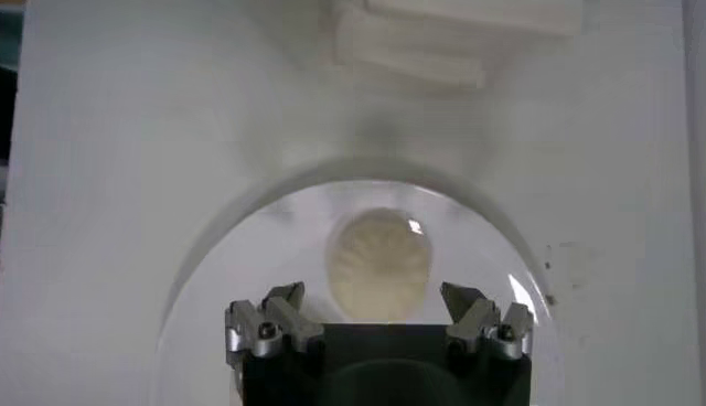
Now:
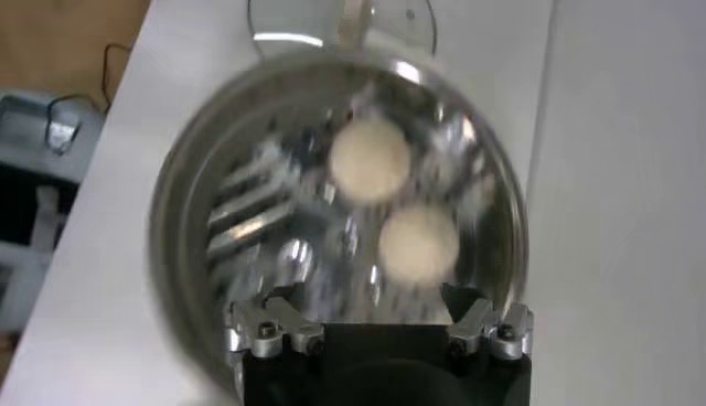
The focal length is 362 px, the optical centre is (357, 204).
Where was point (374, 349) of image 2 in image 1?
on the gripper
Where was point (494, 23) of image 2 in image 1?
out of view
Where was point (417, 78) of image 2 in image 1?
out of view
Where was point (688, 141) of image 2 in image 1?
out of view
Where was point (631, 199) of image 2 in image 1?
out of view
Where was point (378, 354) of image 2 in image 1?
on the gripper
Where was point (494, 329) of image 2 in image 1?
on the gripper
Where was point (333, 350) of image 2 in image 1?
on the gripper
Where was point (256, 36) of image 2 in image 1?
out of view
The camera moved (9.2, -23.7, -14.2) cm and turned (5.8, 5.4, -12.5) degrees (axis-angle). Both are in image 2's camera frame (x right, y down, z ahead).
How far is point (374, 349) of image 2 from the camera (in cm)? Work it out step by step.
Match in image 1: it moves with the camera, so can't triangulate
Depth by eye ≈ 14.3 cm
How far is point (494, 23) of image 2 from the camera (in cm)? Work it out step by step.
Match in image 1: out of view, so can't triangulate
Depth by eye ≈ 59.6 cm
